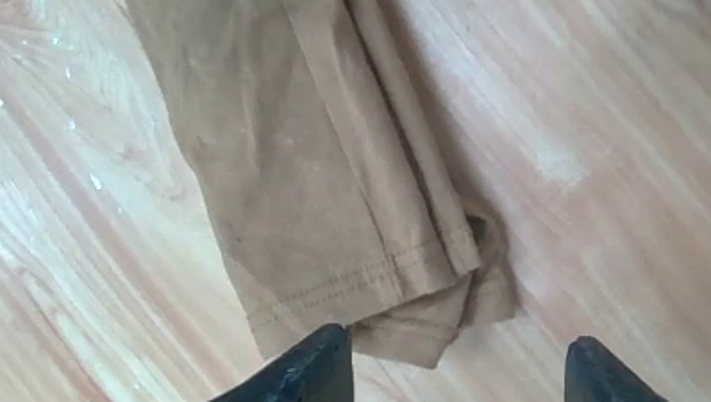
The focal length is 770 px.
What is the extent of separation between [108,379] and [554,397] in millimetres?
205

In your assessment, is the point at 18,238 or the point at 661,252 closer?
the point at 661,252

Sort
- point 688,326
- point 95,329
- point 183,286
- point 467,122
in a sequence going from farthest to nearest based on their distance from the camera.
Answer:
point 95,329 → point 183,286 → point 467,122 → point 688,326

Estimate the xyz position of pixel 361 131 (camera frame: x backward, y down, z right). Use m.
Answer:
(-0.266, -0.023, 0.003)

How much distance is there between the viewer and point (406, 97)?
270 millimetres

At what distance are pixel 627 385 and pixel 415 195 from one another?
16.1 cm

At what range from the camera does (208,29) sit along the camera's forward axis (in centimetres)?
27.8

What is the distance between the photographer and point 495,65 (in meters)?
0.268

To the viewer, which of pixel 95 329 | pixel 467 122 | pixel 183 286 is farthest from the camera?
pixel 95 329

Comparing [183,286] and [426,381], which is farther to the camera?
[183,286]

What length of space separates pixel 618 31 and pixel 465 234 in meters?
0.086

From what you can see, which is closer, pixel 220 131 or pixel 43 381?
pixel 220 131

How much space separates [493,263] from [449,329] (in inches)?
1.14

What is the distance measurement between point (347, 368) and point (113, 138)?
22.8 centimetres

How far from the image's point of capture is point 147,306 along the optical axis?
1.144 feet

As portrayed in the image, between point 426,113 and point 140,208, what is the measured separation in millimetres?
136

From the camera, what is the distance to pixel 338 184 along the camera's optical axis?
271 millimetres

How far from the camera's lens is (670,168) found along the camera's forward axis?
0.245 metres

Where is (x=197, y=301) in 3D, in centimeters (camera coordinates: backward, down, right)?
(-33.7, 4.3, -6.5)

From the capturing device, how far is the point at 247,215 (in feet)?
0.924

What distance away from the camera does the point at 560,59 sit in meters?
0.258

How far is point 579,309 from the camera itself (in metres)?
0.264

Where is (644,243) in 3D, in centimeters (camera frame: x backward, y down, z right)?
(-25.1, 1.4, 9.9)
